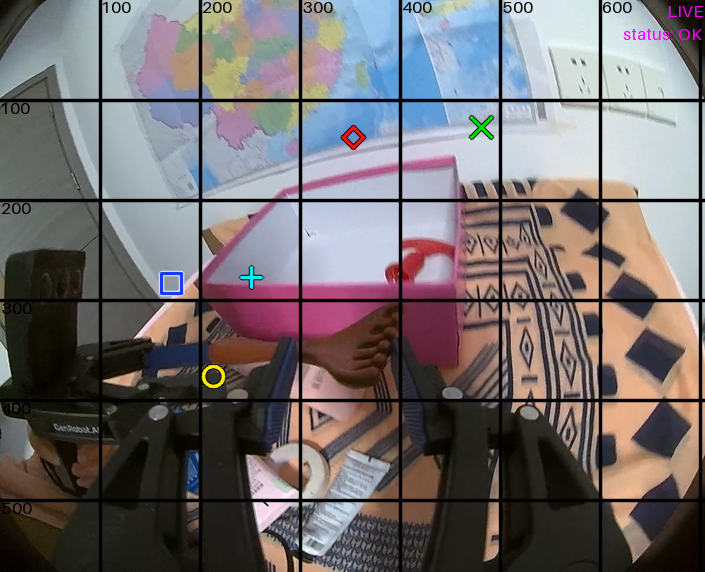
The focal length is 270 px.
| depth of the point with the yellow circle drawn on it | 14 centimeters |
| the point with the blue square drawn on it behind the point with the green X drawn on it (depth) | 89 centimeters |
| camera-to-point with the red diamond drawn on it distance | 39 centimeters |
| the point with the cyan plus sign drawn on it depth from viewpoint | 39 centimeters |
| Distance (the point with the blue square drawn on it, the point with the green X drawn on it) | 141 centimeters |
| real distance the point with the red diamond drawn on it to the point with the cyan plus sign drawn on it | 27 centimeters |
